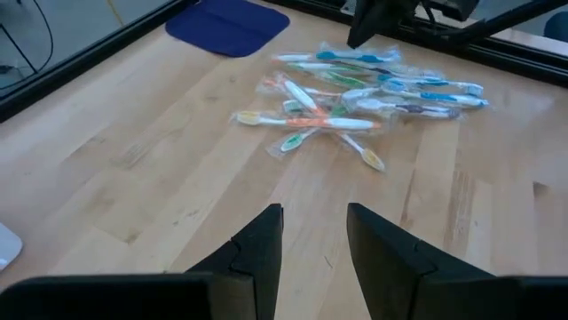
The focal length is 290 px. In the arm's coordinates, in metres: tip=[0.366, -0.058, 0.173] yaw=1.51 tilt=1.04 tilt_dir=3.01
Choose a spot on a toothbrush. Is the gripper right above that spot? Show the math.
Toothbrush: at (251, 118)
Spot straight below the gripper: (274, 315)
Offset right in the picture ≈ -0.038 m
Offset up in the picture ≈ 0.236 m
Picture right, in the arm's axes = (cos(yaw), sin(yaw)) = (cos(1.51), sin(1.51)) = (0.061, 0.998)
Picture up, in the arm's axes = (-sin(yaw), cos(yaw)) = (-0.998, 0.061)
Move = offset right × picture right + offset up × picture up = -0.038 × (0.061, 0.998) + 0.236 × (-0.998, 0.061) = (-0.238, -0.024) m
Goal = tip + move = (0.366, -0.058) + (-0.238, -0.024) = (0.128, -0.082) m
Distance to move = √((-0.238)² + (-0.024)²) = 0.239 m
Lined up (within 0.02 m)? 0.239 ≥ 0.02, so no
